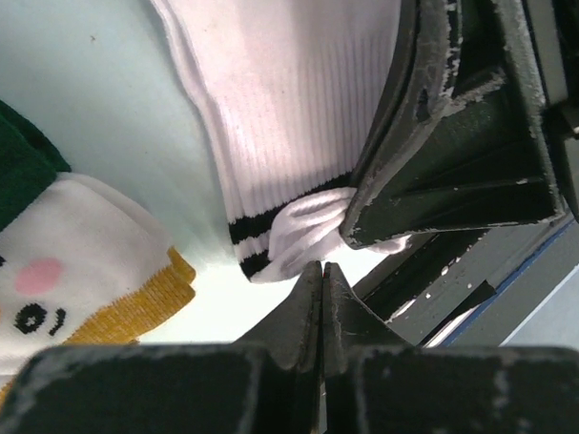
Range to the surface at (x=333, y=82) (inches)? The surface at (x=333, y=82) sits about 5.8 in away.
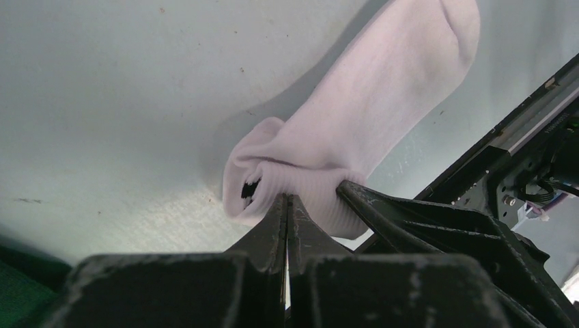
Range to the surface at (x=231, y=133) (inches)? The surface at (x=231, y=133) sits about 6.0 in away.
